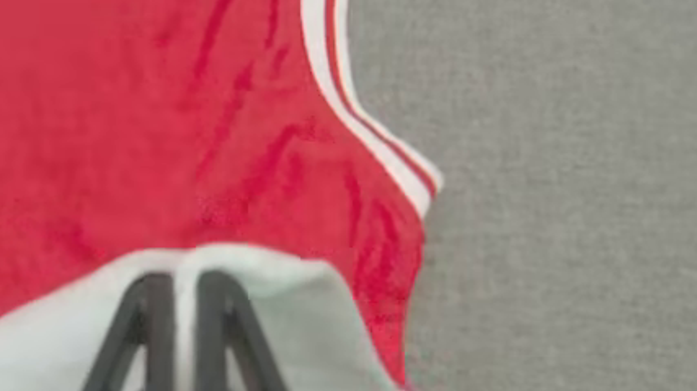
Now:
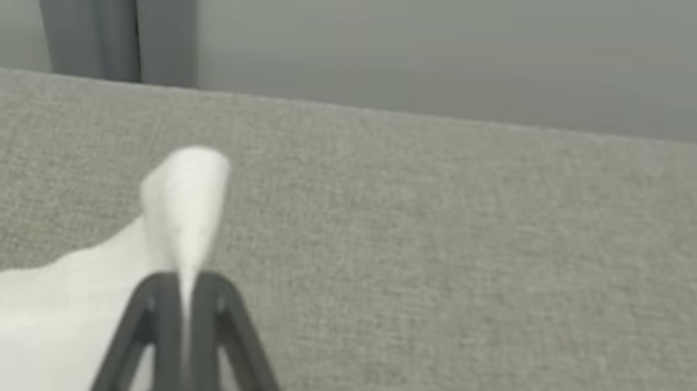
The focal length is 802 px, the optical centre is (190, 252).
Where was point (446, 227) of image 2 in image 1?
out of view
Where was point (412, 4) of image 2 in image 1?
out of view
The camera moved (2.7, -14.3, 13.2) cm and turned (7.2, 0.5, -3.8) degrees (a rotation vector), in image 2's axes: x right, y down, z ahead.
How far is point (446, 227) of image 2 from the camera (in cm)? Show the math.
Match in image 1: out of view, so can't triangulate
Estimated depth ≈ 22.1 cm
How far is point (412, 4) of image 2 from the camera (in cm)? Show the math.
Match in image 1: out of view, so can't triangulate
Estimated depth ≈ 49.2 cm
